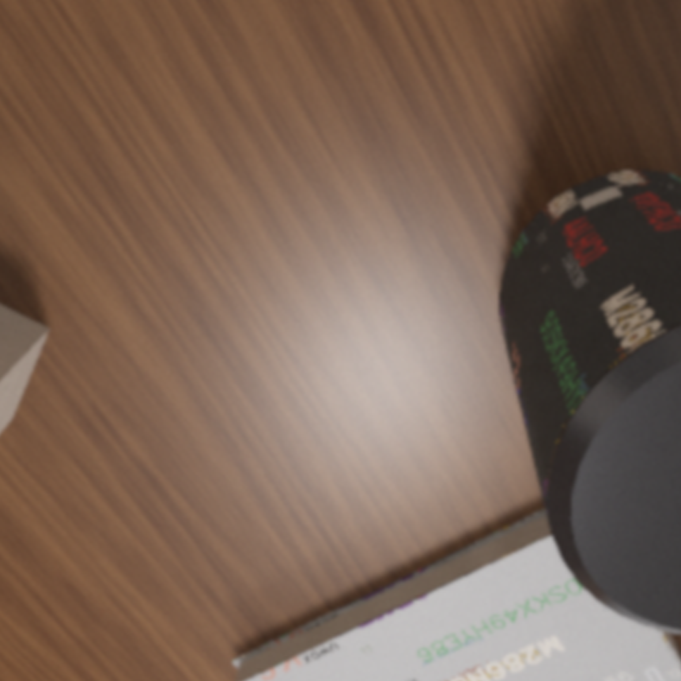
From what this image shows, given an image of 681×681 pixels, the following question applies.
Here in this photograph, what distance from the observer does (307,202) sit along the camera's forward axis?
25.2 centimetres

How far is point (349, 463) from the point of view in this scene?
0.285 metres

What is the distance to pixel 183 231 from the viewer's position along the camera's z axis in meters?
0.258

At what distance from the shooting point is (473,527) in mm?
292

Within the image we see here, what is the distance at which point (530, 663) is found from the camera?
294 mm

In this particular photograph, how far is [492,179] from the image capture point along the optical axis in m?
0.245

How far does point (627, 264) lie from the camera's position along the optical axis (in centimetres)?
17.8
